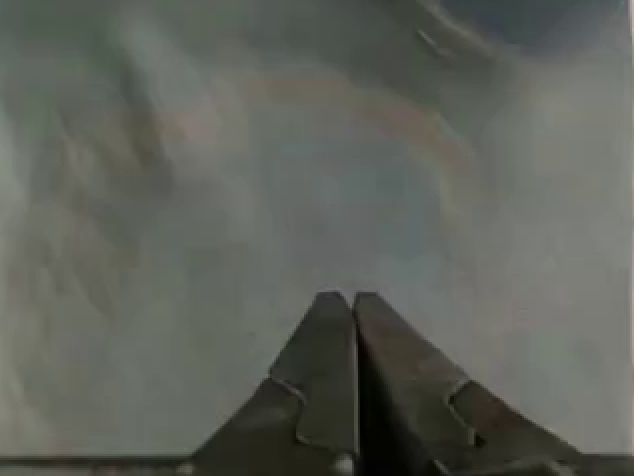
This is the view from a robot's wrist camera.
Depth check: which is nearer the camera, pixel [399, 413] or pixel [243, 129]?
Answer:
Pixel [399, 413].
Camera-to-pixel [409, 1] range? Round it.
Answer:
0.22 metres.
How far does the camera sit from pixel [49, 55]? Round it.
Answer:
0.22 metres.
distance from camera to pixel [431, 319]? Round it.
Answer:
0.21 metres.
